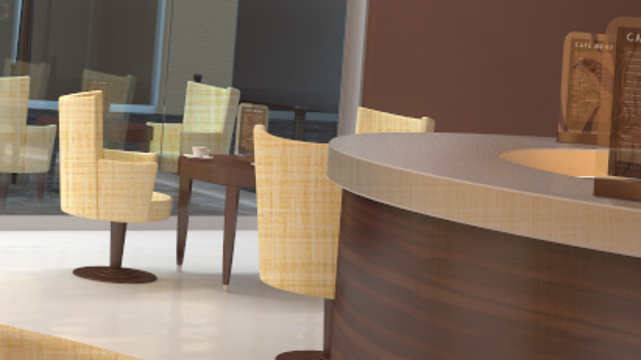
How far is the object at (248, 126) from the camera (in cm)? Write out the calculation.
Opposite edges: (253, 103), (250, 160)
Real span ≈ 33.1 cm
Apparent span = √((253 − 250)² + (160 − 103)²) = 57 px
Focal length ≈ 1380 px
Depth = focal length × real span / apparent span = 1380 × 33.1 / 57 = 801.4 cm
